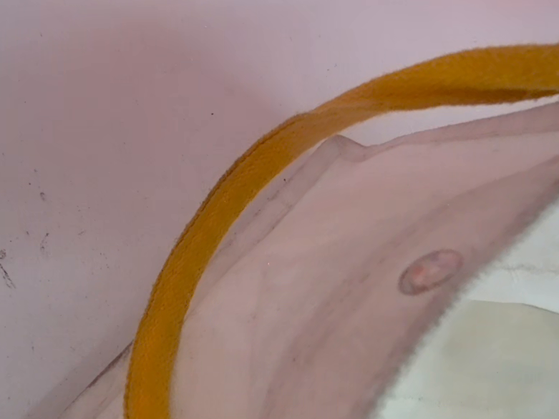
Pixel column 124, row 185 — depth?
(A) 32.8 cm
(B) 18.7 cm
A
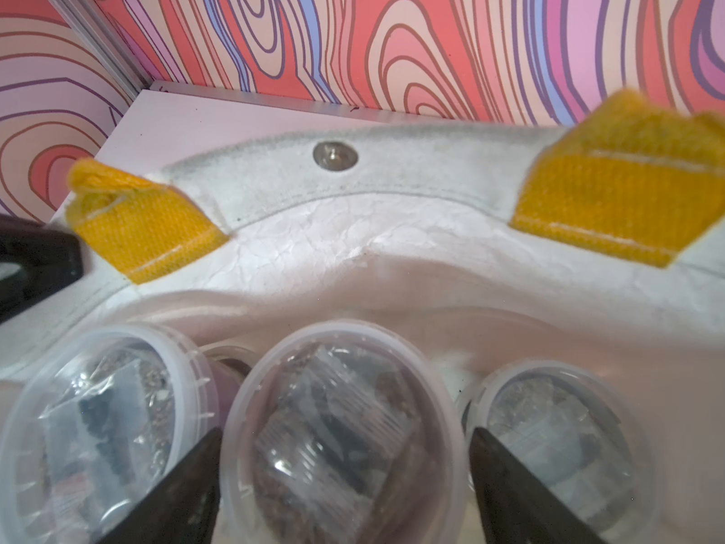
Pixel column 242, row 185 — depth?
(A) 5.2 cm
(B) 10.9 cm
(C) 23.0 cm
B
